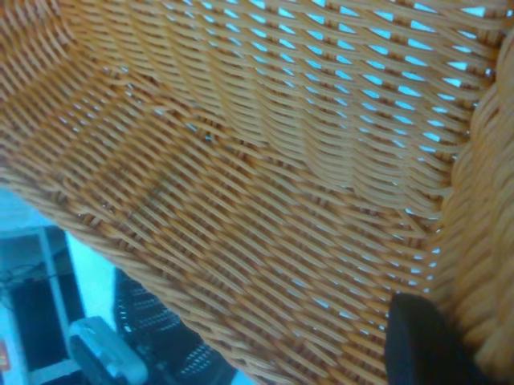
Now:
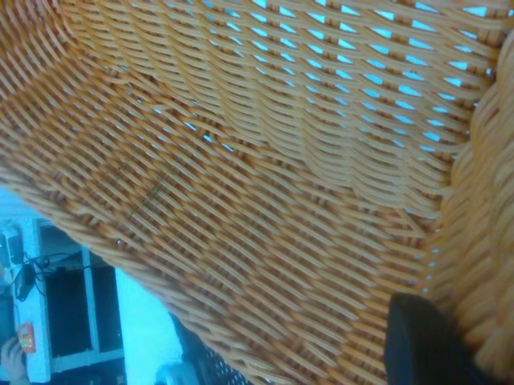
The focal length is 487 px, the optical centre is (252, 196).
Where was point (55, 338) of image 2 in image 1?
[29, 352]
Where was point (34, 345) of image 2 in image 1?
[8, 362]
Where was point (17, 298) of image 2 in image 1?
out of view
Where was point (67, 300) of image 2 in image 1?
[37, 312]
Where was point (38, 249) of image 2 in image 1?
[0, 264]
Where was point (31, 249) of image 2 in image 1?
out of view
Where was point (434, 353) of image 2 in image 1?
on the gripper
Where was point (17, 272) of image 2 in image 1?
out of view
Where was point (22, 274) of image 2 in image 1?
out of view
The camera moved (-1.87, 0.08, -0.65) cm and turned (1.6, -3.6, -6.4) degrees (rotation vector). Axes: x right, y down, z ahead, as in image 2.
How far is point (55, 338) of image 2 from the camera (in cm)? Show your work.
Match in image 1: (29, 352)
Lens distortion: small
Corrected for the turn = (29, 352) rotated by (-1.6, 3.6, 6.4) degrees = (47, 339)
Disparity in x = 47 - 55 = -8 px, too small to triangulate
Depth by eye ≈ 138.2 cm
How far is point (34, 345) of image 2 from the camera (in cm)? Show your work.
Match in image 1: (8, 362)
Lens distortion: small
Corrected for the turn = (8, 362) rotated by (-1.6, 3.6, 6.4) degrees = (26, 346)
Disparity in x = 26 - 34 = -8 px, too small to triangulate
Depth by eye ≈ 138.8 cm
